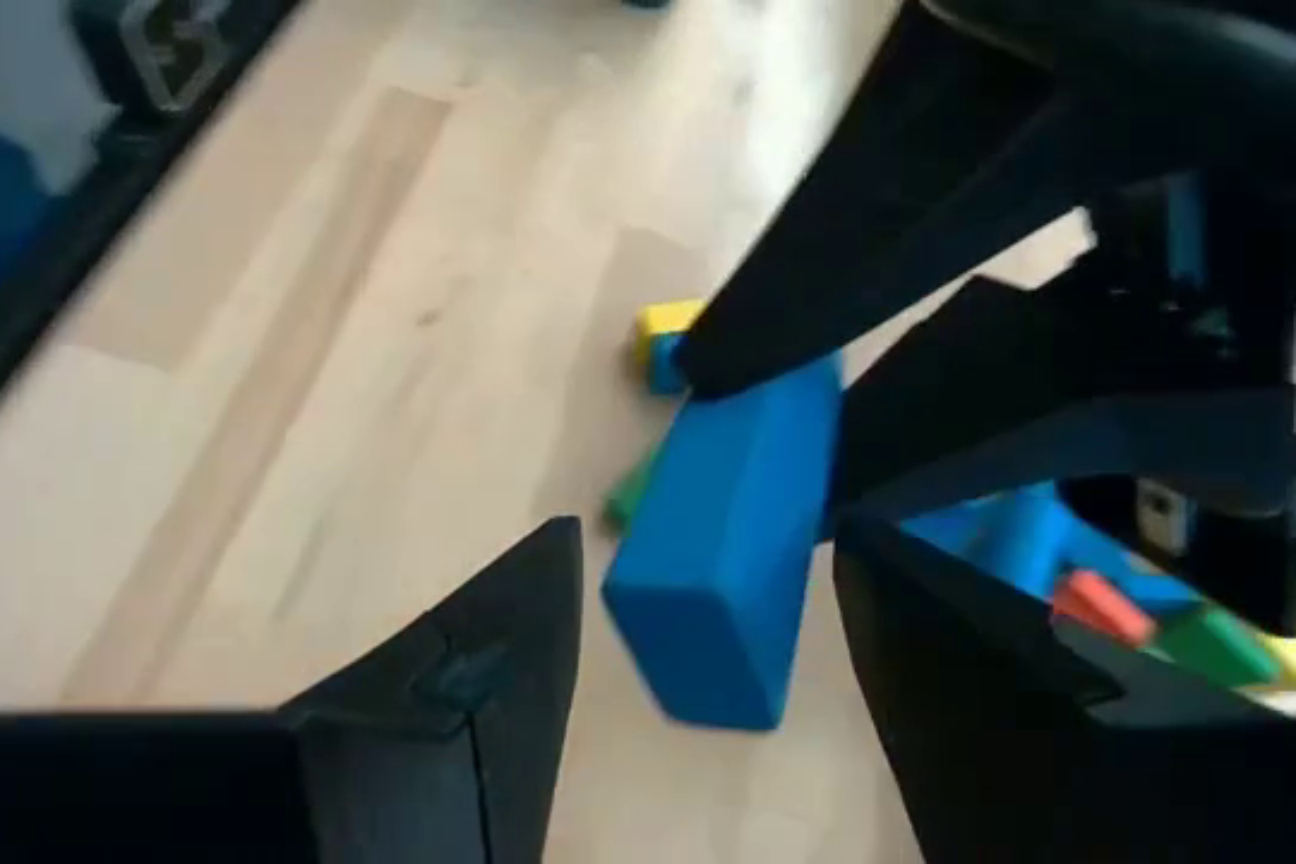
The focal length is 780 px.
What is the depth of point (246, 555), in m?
0.26
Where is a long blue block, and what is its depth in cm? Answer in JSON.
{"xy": [704, 589], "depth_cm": 8.0}
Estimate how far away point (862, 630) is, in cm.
9.6
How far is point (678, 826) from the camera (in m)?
0.25
